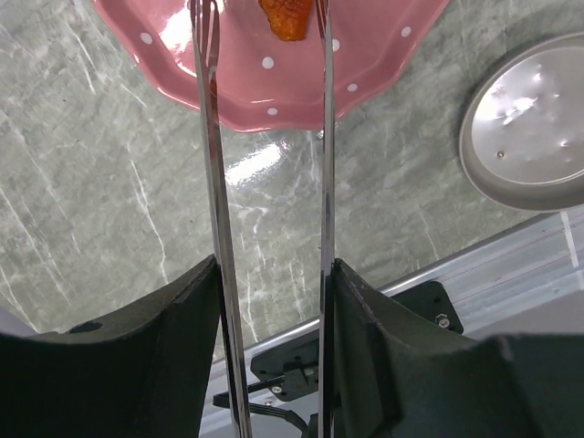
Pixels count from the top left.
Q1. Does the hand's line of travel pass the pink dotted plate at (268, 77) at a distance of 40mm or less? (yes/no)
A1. yes

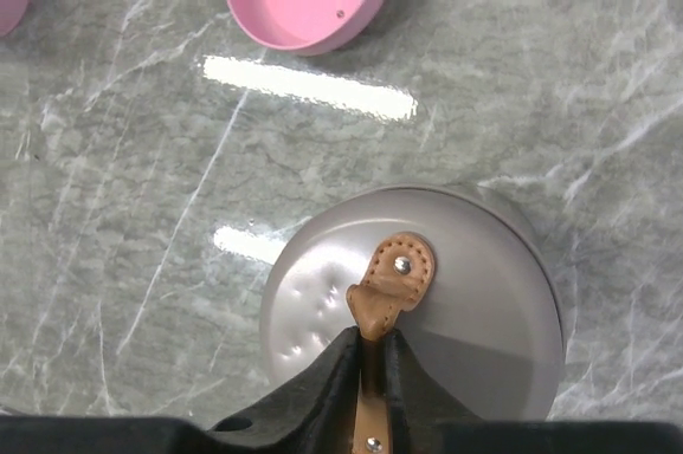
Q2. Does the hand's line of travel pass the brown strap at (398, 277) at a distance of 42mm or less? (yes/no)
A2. yes

